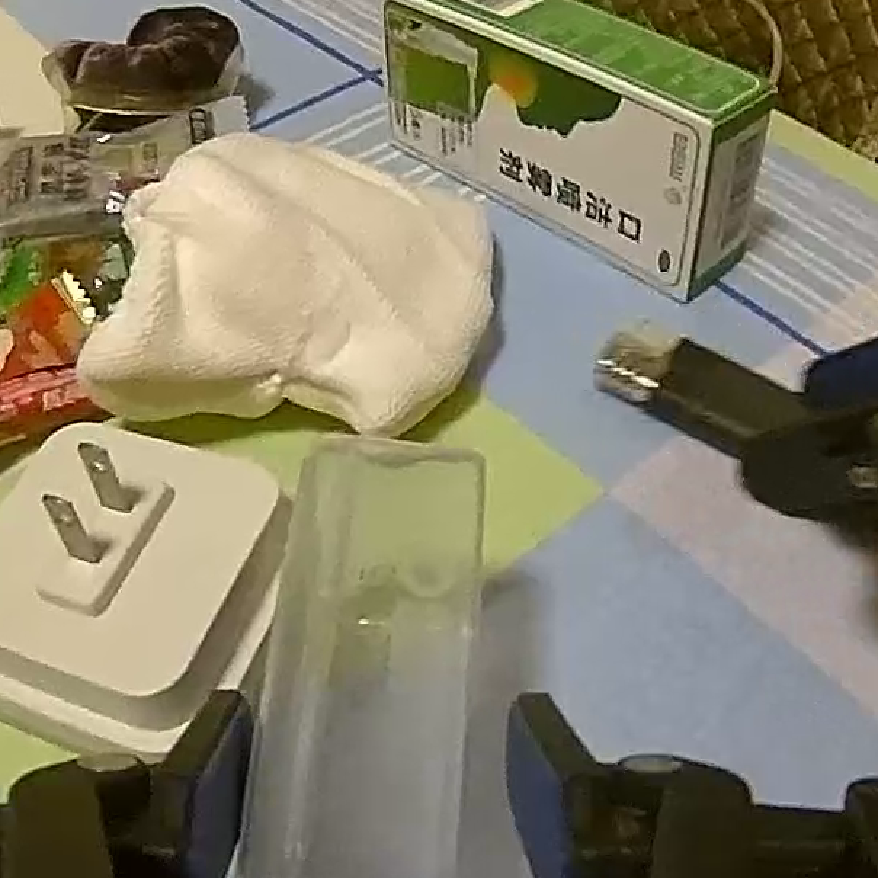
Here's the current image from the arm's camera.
> Which border of the image, right or left, is nearer to the white cloth at (290, 274)?
left
> Taking x to grow rightward, would the offset dx = x_centre - x_object for the white plug adapter be negative or positive?
positive
